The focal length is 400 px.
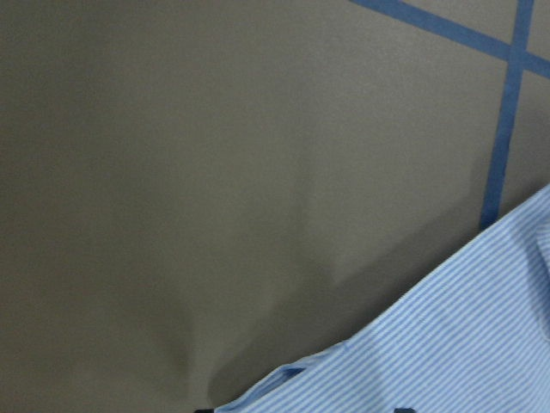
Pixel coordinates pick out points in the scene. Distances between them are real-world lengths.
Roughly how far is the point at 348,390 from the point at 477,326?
67 mm

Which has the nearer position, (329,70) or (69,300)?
(69,300)

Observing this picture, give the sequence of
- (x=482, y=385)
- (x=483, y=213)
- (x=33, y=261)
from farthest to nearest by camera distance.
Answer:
(x=483, y=213) > (x=482, y=385) > (x=33, y=261)

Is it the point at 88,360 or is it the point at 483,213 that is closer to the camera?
the point at 88,360

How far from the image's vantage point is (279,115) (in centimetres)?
18.4

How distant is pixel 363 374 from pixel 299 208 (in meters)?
0.075

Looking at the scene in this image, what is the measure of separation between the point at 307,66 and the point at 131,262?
0.118m

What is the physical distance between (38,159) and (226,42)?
9.4cm

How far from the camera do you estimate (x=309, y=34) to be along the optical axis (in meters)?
0.189

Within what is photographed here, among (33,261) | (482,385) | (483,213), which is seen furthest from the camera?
(483,213)

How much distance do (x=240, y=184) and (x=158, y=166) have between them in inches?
1.41

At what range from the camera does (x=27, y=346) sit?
0.512ft

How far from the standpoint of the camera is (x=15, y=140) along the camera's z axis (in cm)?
16.1

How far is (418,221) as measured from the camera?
0.642 ft

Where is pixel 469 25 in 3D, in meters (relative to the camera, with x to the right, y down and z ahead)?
(0.101, -0.096, 0.208)

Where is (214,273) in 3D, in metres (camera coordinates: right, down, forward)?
(-0.026, 0.028, 0.173)

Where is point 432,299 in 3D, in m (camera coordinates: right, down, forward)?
(0.070, 0.040, 0.177)

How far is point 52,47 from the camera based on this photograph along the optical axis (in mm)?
165

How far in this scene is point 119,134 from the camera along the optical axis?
0.554 ft

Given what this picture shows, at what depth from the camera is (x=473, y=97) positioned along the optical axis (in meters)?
0.206

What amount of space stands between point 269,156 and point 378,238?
6.5 cm

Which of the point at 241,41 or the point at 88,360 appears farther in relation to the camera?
the point at 241,41

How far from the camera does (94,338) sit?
0.160m
